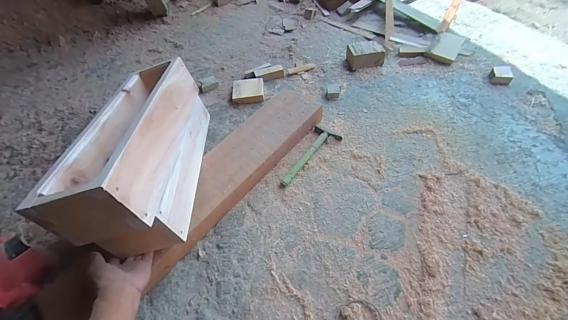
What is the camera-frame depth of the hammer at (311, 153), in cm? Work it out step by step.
Edge pixels: (280, 186), (340, 135)
Physical size across the line of sight ≈ 23.0 cm
Apparent size = √((340 − 280)² + (186 − 135)²) = 79 px
Focal length ≈ 260 px
Depth = focal length × physical size ÷ apparent size = 260 × 23.0 ÷ 79 = 75.7 cm
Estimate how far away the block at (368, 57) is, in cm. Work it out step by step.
Edge pixels: (346, 55), (385, 55)
Physical size across the line of sight ≈ 15.2 cm
Apparent size = 385 − 346 = 39 px
Depth = focal length × physical size ÷ apparent size = 260 × 15.2 ÷ 39 = 101.3 cm
